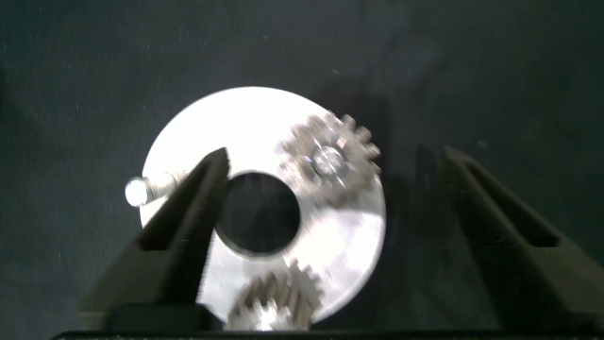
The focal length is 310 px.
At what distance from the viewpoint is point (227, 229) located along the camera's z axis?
178 mm

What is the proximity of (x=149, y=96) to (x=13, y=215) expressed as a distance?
0.404 feet

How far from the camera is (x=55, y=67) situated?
0.17m

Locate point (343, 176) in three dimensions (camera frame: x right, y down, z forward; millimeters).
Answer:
(16, 2, 133)

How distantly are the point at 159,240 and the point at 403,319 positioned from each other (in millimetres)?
149

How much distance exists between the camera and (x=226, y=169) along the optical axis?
120mm

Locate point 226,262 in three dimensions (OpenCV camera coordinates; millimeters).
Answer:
(-46, 52, 174)

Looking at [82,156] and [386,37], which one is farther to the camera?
[82,156]

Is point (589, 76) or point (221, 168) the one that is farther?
point (589, 76)

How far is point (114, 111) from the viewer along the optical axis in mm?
175

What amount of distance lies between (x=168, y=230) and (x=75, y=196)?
144mm

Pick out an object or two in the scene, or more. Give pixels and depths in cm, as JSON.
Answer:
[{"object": "seated gear", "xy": [330, 161], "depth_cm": 13.1}, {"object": "disc", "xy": [226, 123], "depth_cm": 16.0}, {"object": "bare pin", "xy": [142, 193], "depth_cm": 14.9}]

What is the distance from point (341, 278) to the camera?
169 millimetres

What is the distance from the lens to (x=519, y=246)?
7.9cm

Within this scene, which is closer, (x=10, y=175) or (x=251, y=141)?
(x=251, y=141)

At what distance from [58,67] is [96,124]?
38 mm

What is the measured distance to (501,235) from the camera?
8.6 centimetres

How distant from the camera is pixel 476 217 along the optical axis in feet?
0.33
